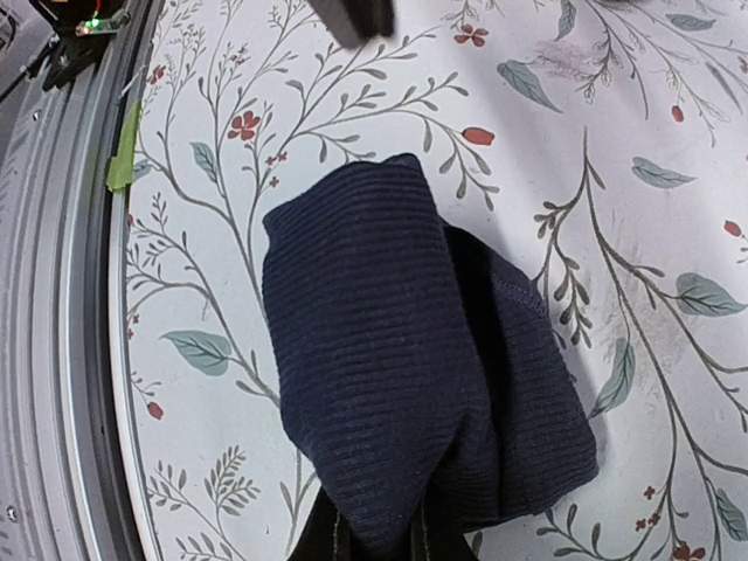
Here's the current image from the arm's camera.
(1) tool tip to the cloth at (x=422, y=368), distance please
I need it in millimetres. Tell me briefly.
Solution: I estimate 43 mm.
